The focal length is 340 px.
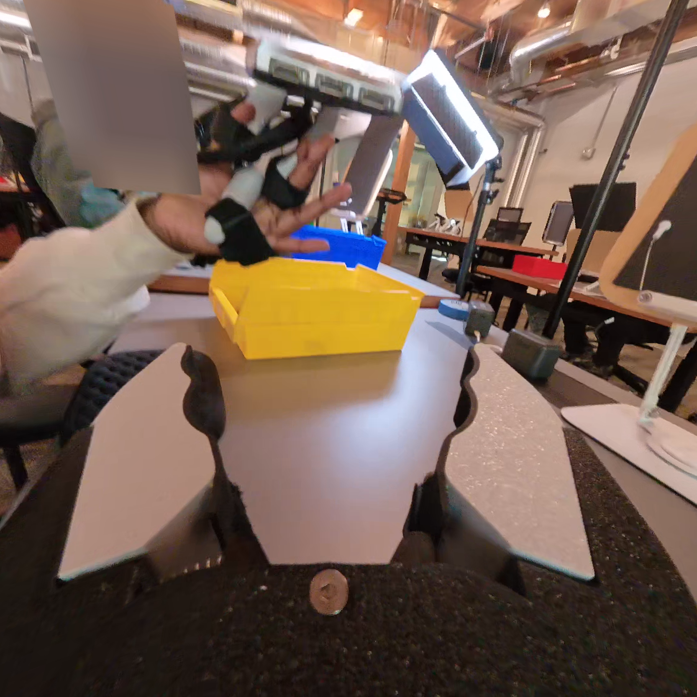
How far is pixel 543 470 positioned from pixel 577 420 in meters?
0.437

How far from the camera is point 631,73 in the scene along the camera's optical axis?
13.940 ft

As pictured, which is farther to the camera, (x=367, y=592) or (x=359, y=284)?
(x=359, y=284)

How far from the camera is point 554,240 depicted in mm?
2863

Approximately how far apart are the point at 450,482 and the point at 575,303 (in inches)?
83.43

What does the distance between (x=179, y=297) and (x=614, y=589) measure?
2.316 ft

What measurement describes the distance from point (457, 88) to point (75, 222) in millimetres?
952

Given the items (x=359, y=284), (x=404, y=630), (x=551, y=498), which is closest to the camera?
(x=404, y=630)

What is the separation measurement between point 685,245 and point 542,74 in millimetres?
5576

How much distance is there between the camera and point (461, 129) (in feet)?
2.705

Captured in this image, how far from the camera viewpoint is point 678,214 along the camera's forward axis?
39.7 centimetres

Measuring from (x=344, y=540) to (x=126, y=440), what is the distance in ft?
0.621

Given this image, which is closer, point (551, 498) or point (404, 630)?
point (404, 630)

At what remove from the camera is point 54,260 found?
0.272 meters

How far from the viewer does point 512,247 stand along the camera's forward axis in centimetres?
244.4

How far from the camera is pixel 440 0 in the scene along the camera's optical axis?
4.335 m

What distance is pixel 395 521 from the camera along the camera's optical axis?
0.804 feet

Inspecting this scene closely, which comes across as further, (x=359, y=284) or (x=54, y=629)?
(x=359, y=284)

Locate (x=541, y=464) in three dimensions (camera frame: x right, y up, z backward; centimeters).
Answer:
(4.3, -2.6, -7.6)

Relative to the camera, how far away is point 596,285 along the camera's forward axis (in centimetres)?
174.8

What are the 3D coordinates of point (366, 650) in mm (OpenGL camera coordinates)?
(2, -40, -43)

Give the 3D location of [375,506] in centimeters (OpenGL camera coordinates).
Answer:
(2.0, -12.2, -25.5)

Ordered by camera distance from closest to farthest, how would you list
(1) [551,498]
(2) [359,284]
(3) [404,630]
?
(3) [404,630], (1) [551,498], (2) [359,284]
